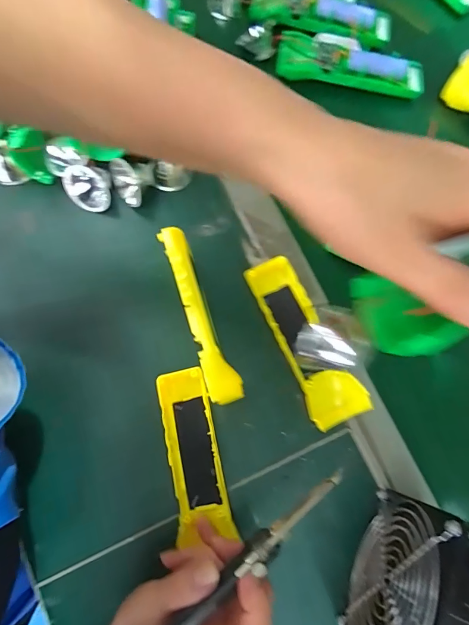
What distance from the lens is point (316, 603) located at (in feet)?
0.944

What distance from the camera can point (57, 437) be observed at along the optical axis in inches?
12.98

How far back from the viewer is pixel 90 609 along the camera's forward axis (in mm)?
272

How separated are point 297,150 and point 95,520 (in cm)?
32.4

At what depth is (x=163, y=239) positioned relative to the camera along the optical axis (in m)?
0.338

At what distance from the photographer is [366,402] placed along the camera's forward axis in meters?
0.307

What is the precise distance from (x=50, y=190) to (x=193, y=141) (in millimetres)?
279

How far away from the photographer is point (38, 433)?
324 millimetres

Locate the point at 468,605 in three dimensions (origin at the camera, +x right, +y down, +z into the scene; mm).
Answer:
(130, 163, 187)

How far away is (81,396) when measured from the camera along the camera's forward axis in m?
0.346

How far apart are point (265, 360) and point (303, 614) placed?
0.219 metres

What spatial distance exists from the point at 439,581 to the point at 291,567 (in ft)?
0.475

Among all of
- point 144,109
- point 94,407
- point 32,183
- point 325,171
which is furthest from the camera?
point 32,183

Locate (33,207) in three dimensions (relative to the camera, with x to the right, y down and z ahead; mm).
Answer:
(-206, -106, 386)

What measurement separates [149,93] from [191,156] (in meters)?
0.031

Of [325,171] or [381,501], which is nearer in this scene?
[325,171]

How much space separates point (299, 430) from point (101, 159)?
31.9 cm

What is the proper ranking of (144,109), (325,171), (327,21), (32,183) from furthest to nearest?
(327,21)
(32,183)
(144,109)
(325,171)

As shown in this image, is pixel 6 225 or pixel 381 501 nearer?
pixel 381 501

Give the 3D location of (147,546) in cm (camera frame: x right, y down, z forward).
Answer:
(-7.3, 19.7, 29.1)

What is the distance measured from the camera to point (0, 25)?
166 millimetres

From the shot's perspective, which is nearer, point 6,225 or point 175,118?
point 175,118

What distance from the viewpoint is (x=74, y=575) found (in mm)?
284
